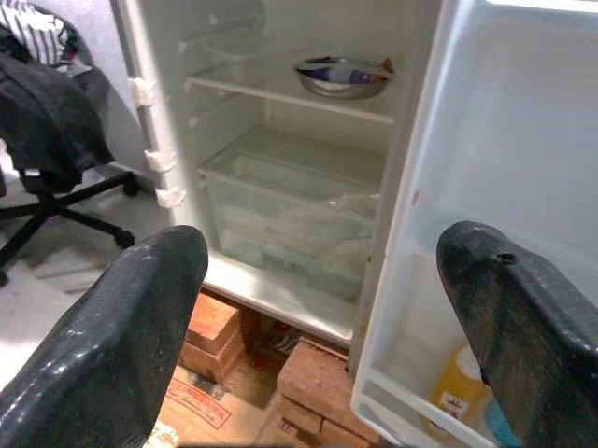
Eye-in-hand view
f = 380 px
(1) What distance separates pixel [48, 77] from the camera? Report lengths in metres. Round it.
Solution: 0.94 m
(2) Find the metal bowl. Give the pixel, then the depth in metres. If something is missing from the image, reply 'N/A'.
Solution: [341, 77], 0.57 m
